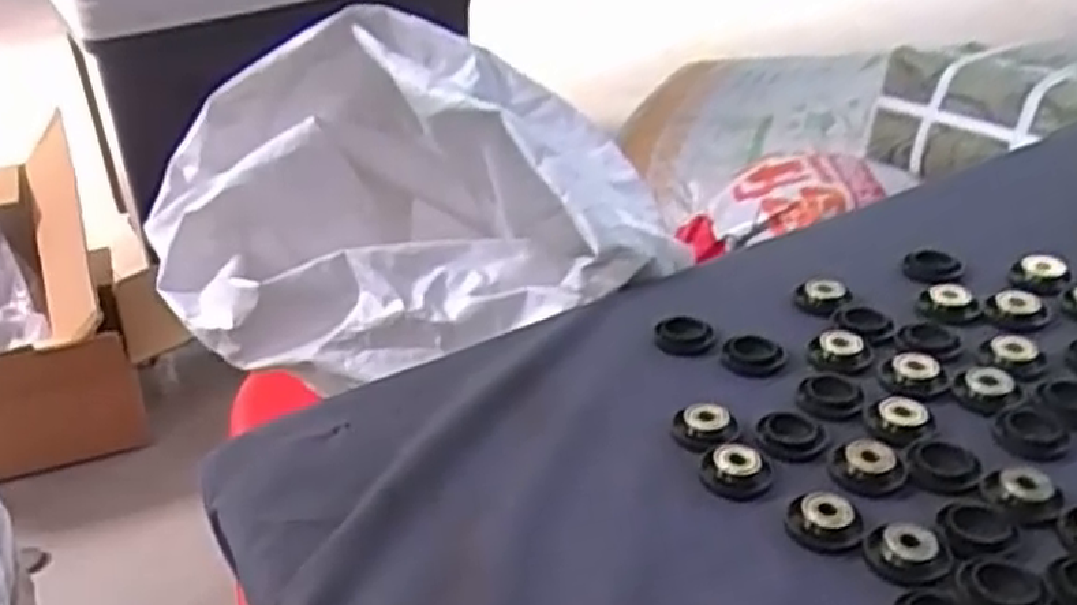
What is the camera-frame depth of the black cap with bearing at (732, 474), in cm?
49.4
